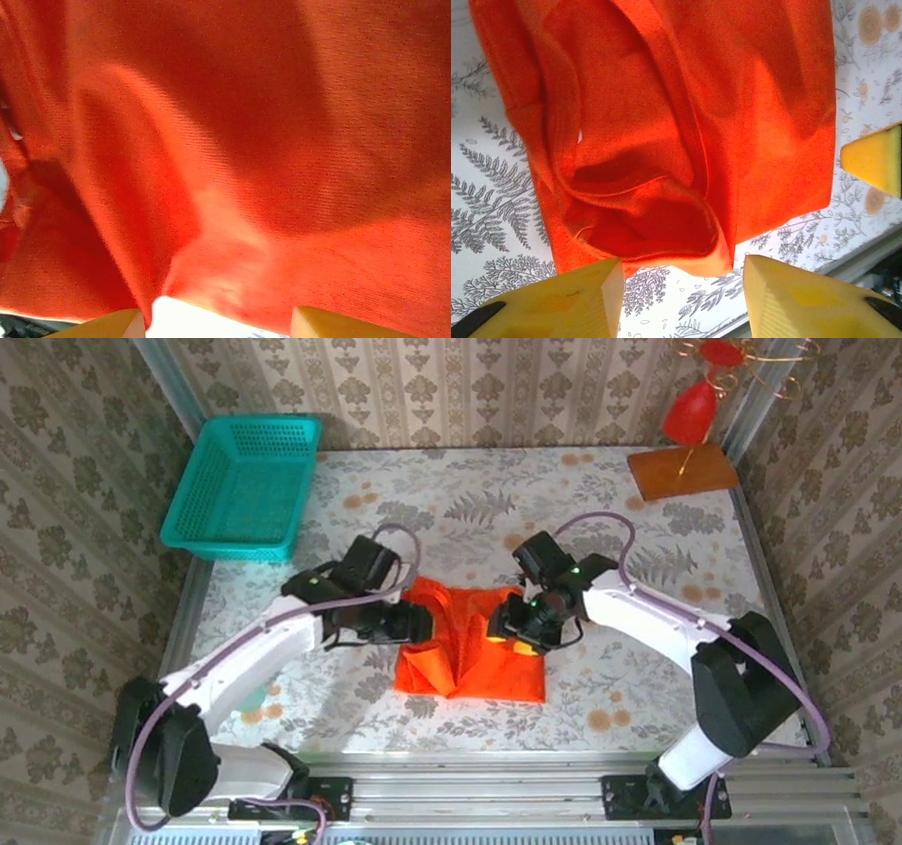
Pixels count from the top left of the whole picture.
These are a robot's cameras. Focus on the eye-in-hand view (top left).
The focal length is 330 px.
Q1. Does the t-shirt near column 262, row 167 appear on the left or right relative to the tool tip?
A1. right

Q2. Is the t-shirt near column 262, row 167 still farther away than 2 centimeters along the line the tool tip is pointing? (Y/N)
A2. Y.

